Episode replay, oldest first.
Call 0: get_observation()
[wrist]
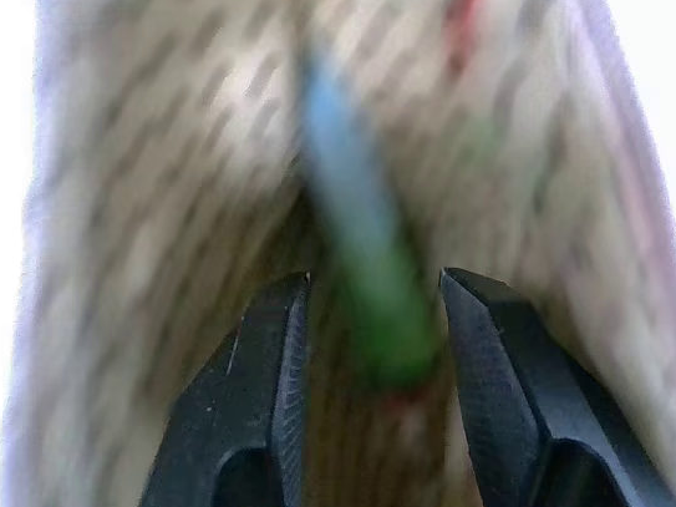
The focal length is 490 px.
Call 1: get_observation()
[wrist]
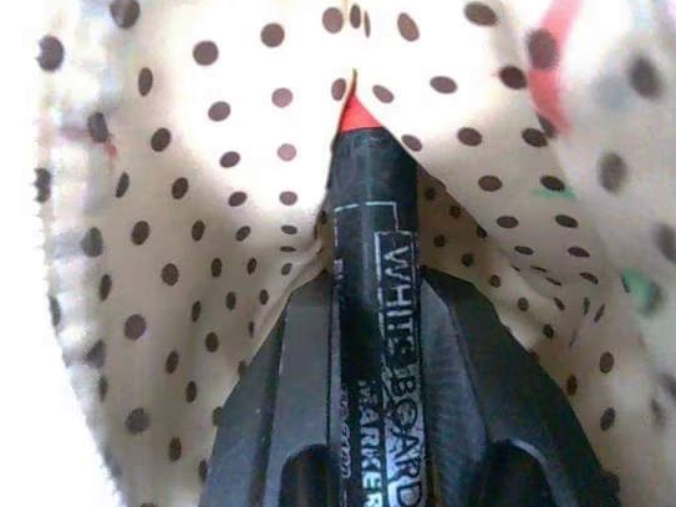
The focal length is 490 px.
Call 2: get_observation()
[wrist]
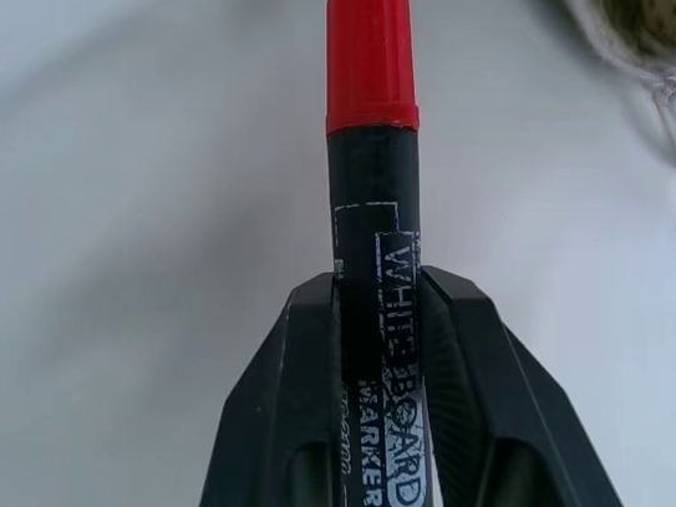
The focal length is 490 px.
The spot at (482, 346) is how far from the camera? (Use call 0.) 76 mm.
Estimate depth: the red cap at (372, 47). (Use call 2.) 86 mm.
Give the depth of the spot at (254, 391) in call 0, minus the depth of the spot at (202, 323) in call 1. -24 mm.
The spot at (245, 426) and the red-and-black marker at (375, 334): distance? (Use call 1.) 30 mm.
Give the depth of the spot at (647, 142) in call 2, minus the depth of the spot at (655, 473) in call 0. 155 mm.
